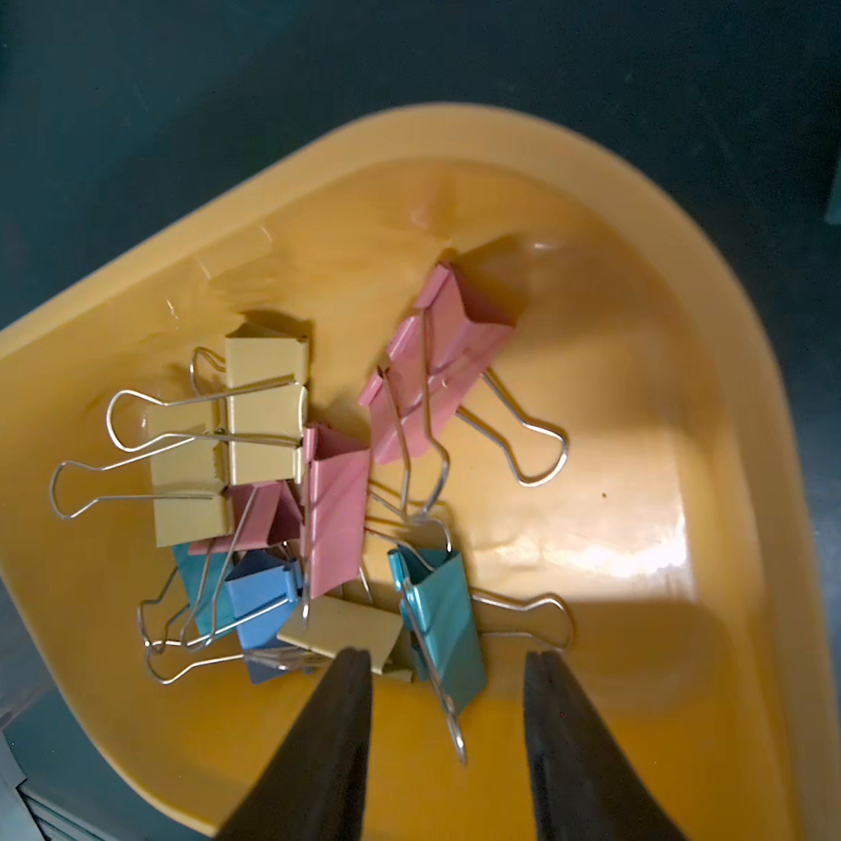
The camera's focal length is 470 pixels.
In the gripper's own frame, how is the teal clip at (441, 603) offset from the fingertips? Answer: Right by 0.1 centimetres, then down by 3.0 centimetres, then forward by 4.6 centimetres
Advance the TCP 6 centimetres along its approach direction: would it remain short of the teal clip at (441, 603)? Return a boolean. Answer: False
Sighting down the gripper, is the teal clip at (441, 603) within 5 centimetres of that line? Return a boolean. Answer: True
